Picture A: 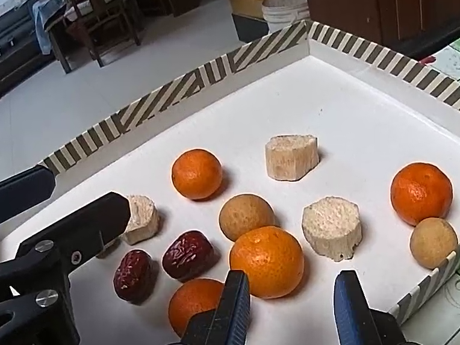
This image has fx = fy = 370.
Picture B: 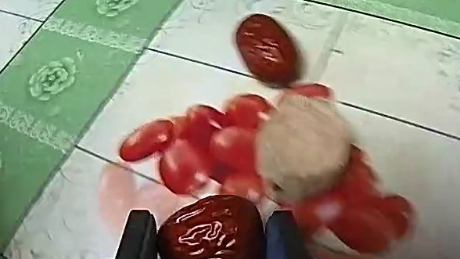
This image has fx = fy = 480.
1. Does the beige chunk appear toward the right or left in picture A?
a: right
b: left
a: right
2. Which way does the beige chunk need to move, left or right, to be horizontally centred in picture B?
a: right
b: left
b: left
